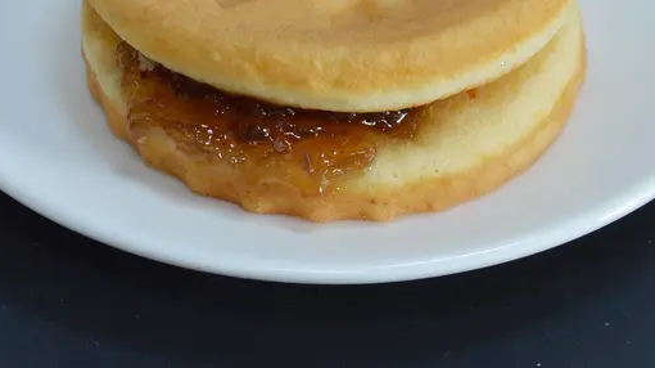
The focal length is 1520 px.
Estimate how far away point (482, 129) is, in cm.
28.5
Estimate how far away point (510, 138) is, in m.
0.29
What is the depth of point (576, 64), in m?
0.30
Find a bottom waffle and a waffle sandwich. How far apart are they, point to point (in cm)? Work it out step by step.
Bottom waffle: pixel (360, 155), depth: about 27.7 cm
Waffle sandwich: pixel (330, 12), depth: about 28.6 cm
Offset across the image: about 2.7 cm
Depth offset = 28.6 - 27.7 = 0.9 cm
Total distance = sqrt(offset across the image^2 + depth offset^2) = sqrt(2.7^2 + 0.9^2) = 2.8 cm
